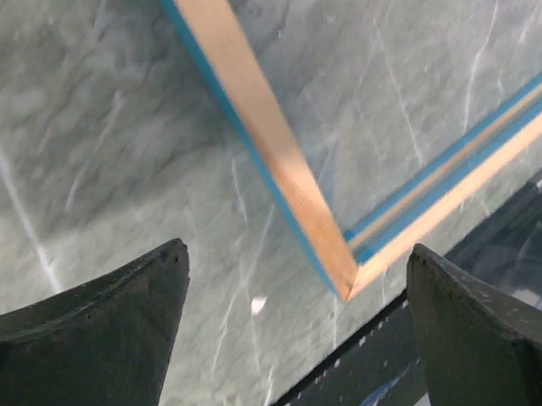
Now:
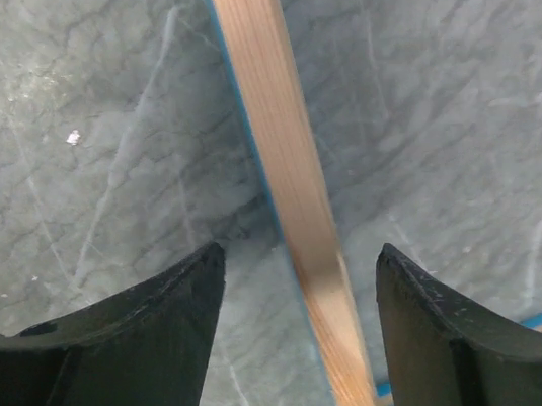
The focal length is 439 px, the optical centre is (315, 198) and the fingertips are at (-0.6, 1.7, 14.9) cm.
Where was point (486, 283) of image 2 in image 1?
[437, 106]
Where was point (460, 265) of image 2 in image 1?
[420, 84]
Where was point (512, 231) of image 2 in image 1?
[458, 57]
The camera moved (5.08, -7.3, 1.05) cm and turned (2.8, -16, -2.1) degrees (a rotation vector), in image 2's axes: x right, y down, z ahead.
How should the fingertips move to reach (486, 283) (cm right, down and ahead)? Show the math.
Match in image 1: (437, 106)
Lens distortion: small
With the camera's turn undone = (437, 106) rotated by (-2.8, 16, 2.1) degrees = (586, 125)
Disparity in y = 125 - 283 = -158 px
Pixels from centre = 125 - 198 = -73 px
Depth = (focal length × move down - pixels from centre × move ahead) / disparity = (439 × (-7.3) - (-73) × 1.05) / (-158) = (-3204.7 - (-76.65)) / (-158) = -3128.05 / (-158) = 19.8 cm
Right of the camera ≈ 7.8 cm
Down from the camera ≈ 3.9 cm
Offset = (right, down, depth) - fingertips = (7.8, 3.9, 19.8) - (-0.6, 1.7, 14.9) = (8.4, 2.2, 4.9) cm
Between the fingers? no
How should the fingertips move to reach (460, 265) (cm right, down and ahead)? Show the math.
Match in image 1: (420, 84)
Lens distortion: small
With the camera's turn undone = (420, 84) rotated by (-2.8, 16, 2.1) degrees = (565, 102)
Disparity in y = 102 - 265 = -163 px
Pixels from centre = 102 - 198 = -96 px
Depth = (focal length × move down - pixels from centre × move ahead) / disparity = (439 × (-7.3) - (-96) × 1.05) / (-163) = (-3204.7 - (-100.8)) / (-163) = -3103.9 / (-163) = 19.0 cm
Right of the camera = (x - centre x) × depth / focal length = (460 - 315) × 19.0 / 439 = 6.3 cm
Down from the camera = (y - centre y) × depth / focal length = (265 - 198) × 19.0 / 439 = 2.9 cm
Offset = (right, down, depth) - fingertips = (6.3, 2.9, 19.0) - (-0.6, 1.7, 14.9) = (6.9, 1.2, 4.1) cm
Between the fingers? no
